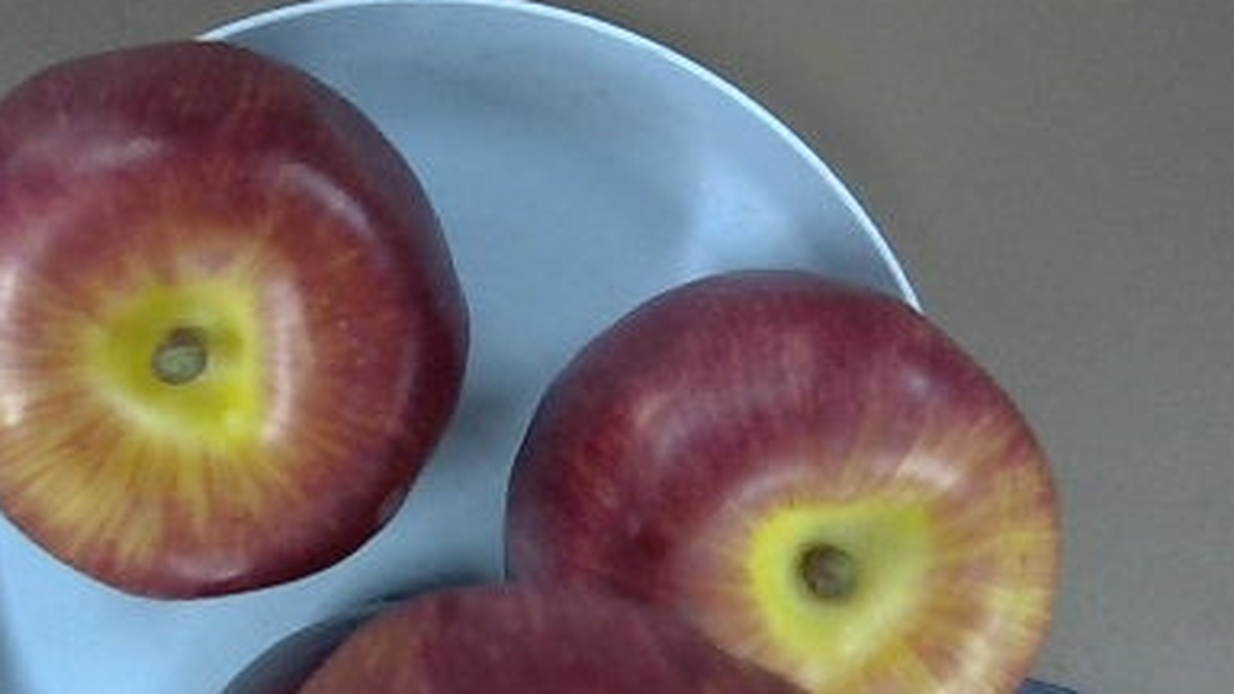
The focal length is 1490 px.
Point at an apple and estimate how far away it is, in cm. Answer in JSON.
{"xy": [194, 319], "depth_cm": 19.4}
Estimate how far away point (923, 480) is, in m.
0.199
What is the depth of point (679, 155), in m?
0.255
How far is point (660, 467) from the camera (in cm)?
20.2
